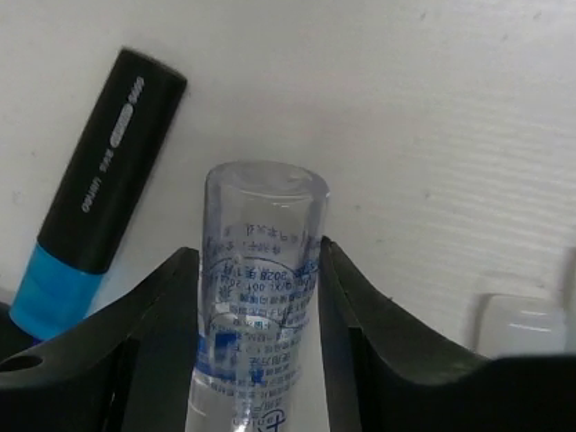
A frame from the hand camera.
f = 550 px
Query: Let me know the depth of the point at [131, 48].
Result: I'd say 17.4 centimeters.
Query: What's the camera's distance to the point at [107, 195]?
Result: I'd say 17.5 centimeters.
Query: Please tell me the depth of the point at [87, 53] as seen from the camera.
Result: Approximately 17.8 centimeters.
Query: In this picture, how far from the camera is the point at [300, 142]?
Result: 17.1 centimeters or so.
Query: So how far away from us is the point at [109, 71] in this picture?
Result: Somewhere near 17.8 centimeters.
